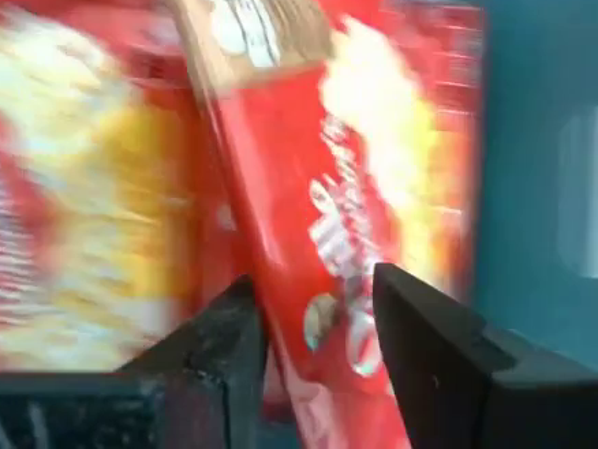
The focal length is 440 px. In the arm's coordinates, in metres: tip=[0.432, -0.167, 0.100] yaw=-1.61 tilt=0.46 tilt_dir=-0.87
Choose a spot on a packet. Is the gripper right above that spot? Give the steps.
Packet: pixel (18, 202)
Going straight down, the gripper lands at: (317, 281)
Gap right in the picture ≈ -0.074 m
Gap up in the picture ≈ 0.018 m
Picture right, in the arm's axes = (cos(yaw), sin(yaw)) = (cos(-1.61), sin(-1.61)) = (-0.039, -0.999)
Picture up, in the arm's axes = (-sin(yaw), cos(yaw)) = (0.999, -0.039)
Move = gap right × picture right + gap up × picture up = -0.074 × (-0.039, -0.999) + 0.018 × (0.999, -0.039) = (0.021, 0.073) m
Target = tip + move = (0.432, -0.167) + (0.021, 0.073) = (0.453, -0.094) m
Distance to move = √(0.021² + 0.073²) = 0.076 m
Lined up (within 0.02 m)? 0.076 ≥ 0.02, so no
